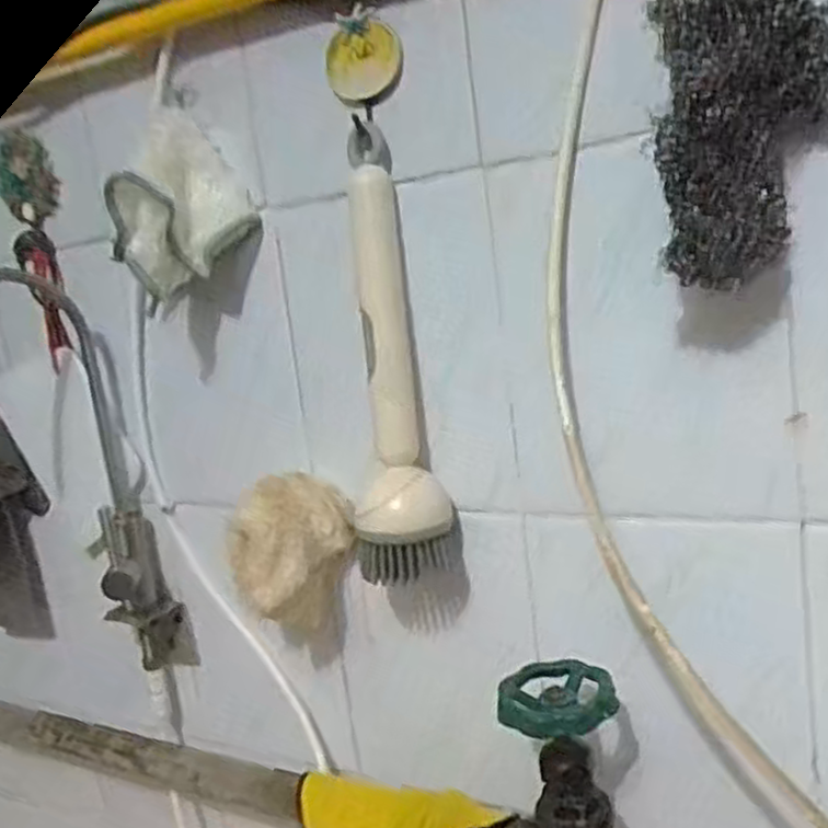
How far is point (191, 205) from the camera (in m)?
0.516
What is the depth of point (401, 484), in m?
0.471
